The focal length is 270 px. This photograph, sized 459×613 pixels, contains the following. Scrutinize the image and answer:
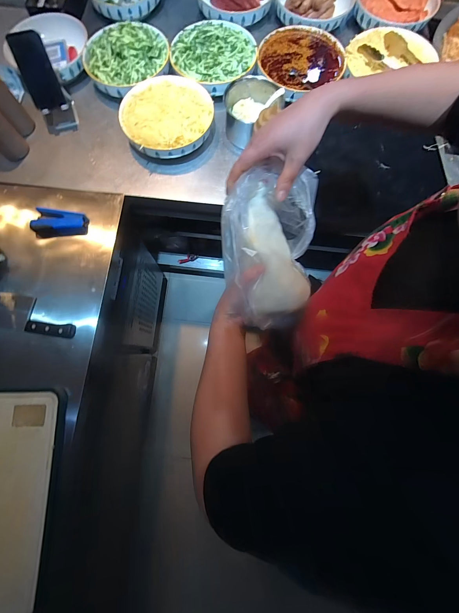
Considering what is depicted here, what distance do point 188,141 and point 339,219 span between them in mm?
401

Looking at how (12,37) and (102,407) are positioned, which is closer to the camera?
(12,37)

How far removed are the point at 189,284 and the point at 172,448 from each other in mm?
750

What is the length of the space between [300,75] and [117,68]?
480mm

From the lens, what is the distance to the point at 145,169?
64.4 cm

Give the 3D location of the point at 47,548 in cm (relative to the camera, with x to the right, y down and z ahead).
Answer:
(-46.3, 59.5, 72.0)

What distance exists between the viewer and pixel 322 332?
27.3 centimetres

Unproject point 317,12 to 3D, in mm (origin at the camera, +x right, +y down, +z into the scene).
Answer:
(246, -832, 693)

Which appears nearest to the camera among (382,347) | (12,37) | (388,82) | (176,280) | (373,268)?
(382,347)

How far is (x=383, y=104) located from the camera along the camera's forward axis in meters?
0.33

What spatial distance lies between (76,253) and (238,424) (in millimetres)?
525

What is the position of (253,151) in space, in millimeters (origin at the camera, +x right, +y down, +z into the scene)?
(29, -203, 333)

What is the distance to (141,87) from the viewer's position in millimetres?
601

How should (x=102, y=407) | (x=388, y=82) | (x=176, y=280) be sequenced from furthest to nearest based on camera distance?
(x=176, y=280)
(x=102, y=407)
(x=388, y=82)

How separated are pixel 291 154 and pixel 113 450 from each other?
1092 millimetres

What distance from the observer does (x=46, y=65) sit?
54.3cm

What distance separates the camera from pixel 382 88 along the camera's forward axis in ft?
1.05

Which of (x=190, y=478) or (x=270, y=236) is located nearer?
(x=270, y=236)

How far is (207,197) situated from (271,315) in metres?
0.40

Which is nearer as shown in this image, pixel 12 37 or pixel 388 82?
pixel 388 82

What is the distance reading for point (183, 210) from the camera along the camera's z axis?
0.70m

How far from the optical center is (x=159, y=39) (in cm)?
64.6

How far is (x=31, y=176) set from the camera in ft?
2.06
